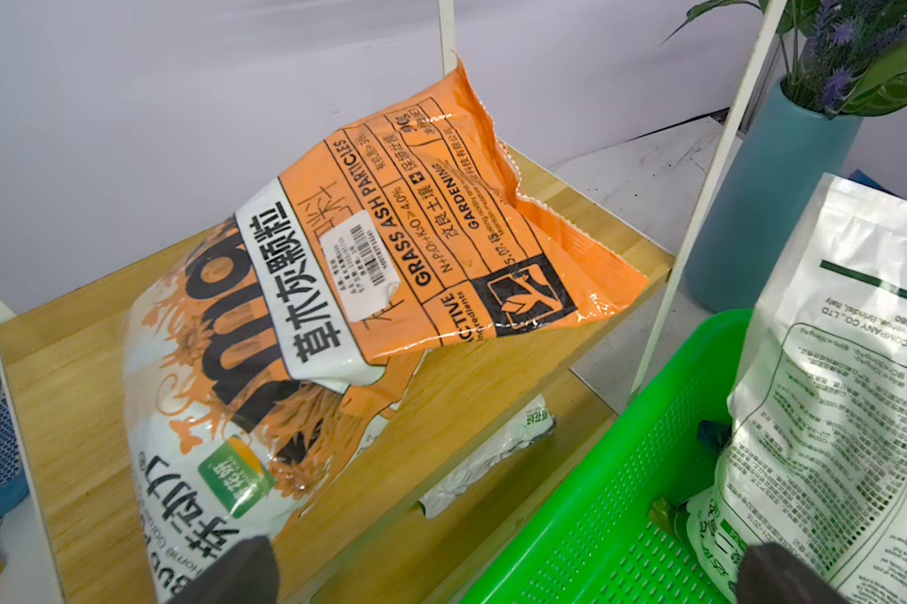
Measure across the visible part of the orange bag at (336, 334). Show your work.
Actual size ≈ 9.4 cm
Opposite edges: (250, 201), (390, 417)
Size in pixels = sqrt((390 - 250)^2 + (417 - 201)^2) = 257 px
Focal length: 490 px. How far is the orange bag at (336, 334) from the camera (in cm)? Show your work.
Distance = focal length * actual size / size in pixels = 490 * 9.4 / 257 = 17.9 cm
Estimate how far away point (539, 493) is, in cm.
36.5
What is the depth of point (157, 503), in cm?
14.9
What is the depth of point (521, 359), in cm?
23.1
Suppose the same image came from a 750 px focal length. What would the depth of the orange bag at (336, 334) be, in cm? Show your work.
Distance = focal length * actual size / size in pixels = 750 * 9.4 / 257 = 27.4 cm
